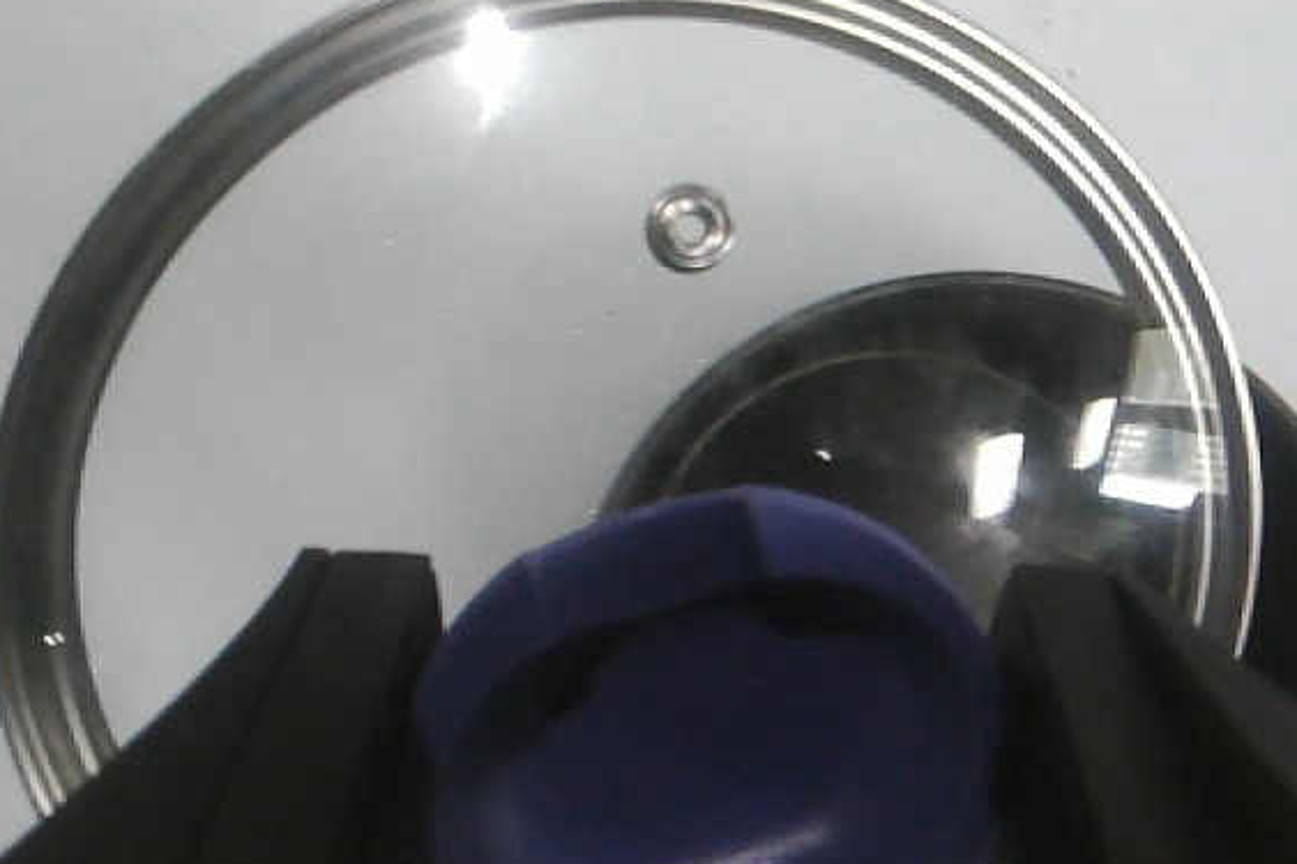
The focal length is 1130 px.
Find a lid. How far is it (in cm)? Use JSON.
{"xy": [489, 213], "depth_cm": 30.8}
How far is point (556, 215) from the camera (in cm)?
30.8
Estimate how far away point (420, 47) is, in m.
0.20
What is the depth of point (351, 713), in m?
0.09
